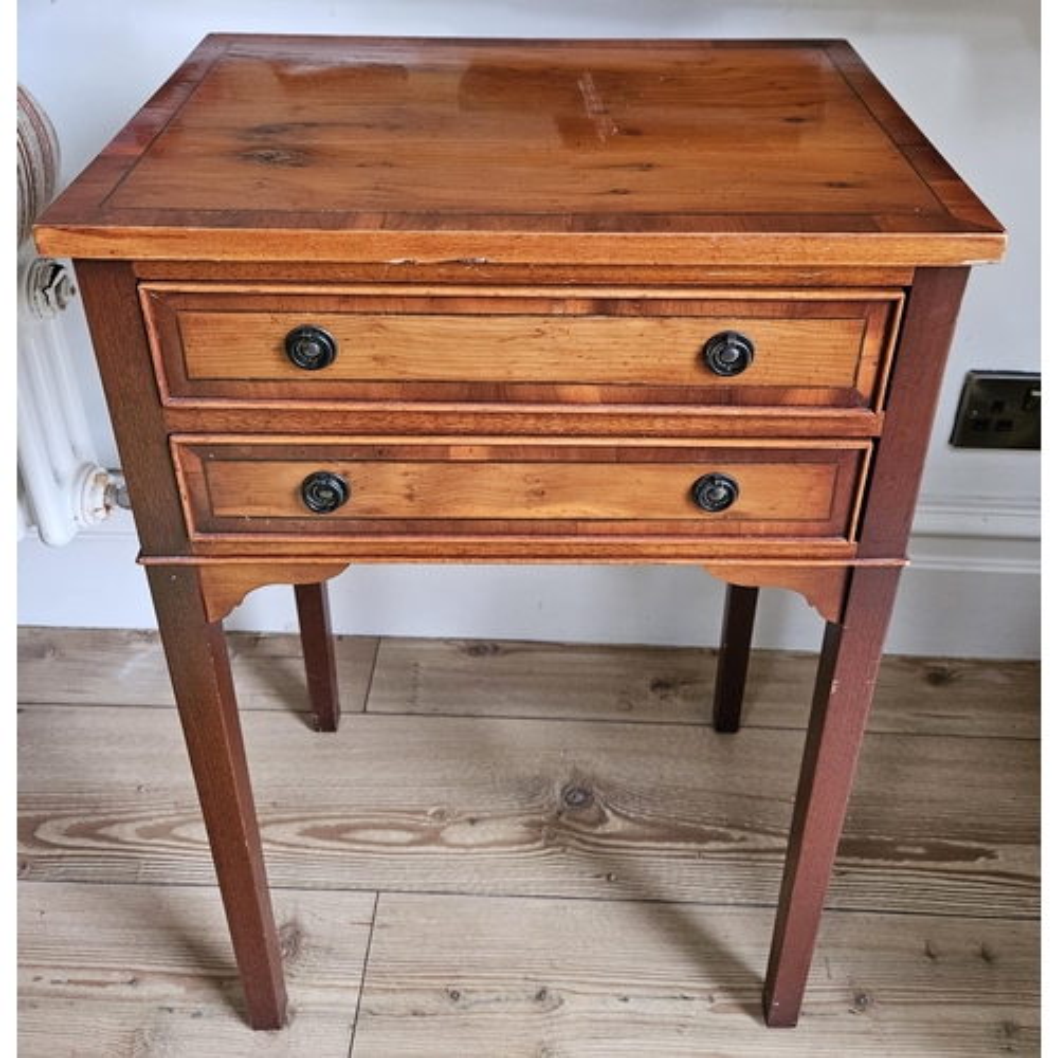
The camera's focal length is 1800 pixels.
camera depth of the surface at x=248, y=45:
114.8 centimetres.
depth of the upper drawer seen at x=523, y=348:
93.9 centimetres.
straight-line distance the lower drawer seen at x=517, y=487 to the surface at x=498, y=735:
50.4 centimetres.
